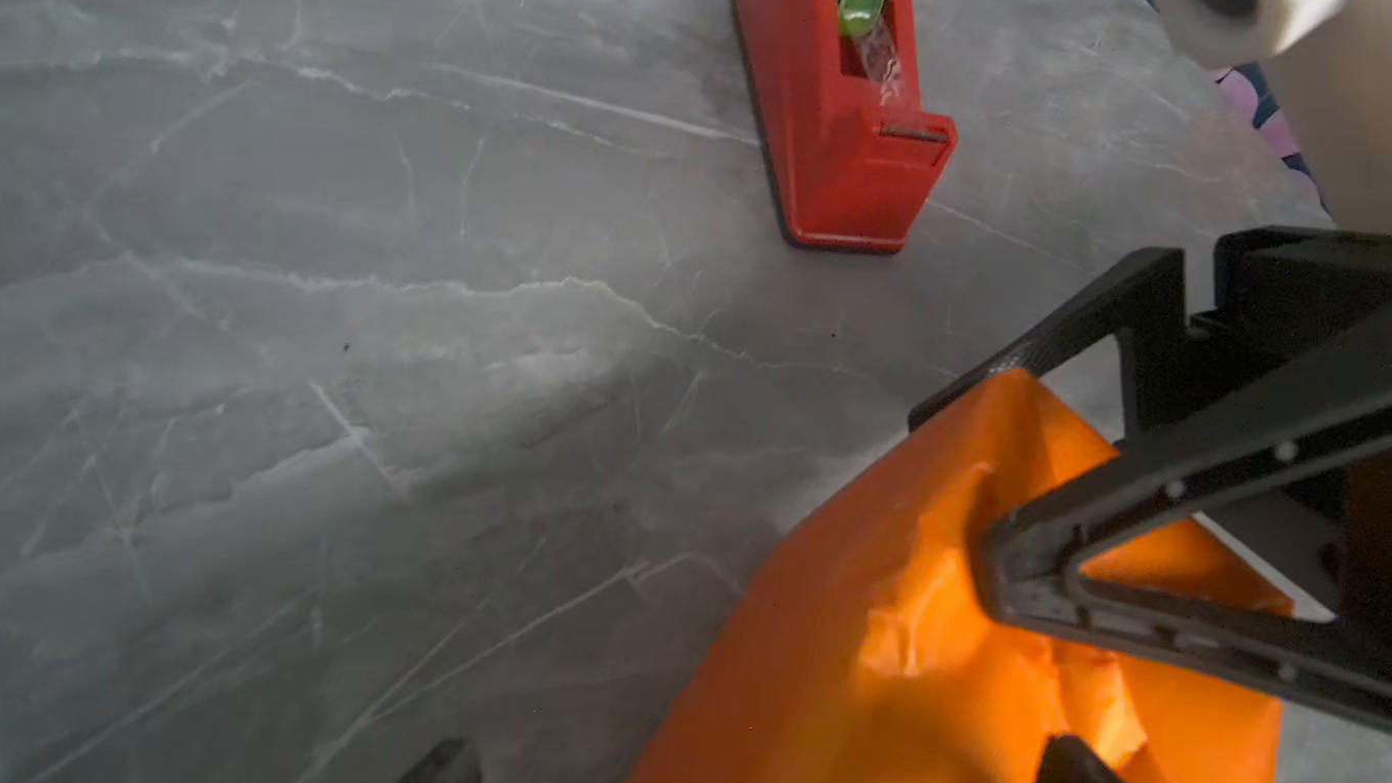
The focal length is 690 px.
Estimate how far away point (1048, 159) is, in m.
0.42
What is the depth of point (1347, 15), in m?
0.12
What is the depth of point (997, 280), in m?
0.35
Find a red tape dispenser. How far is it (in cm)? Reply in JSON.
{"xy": [836, 80], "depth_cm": 29.0}
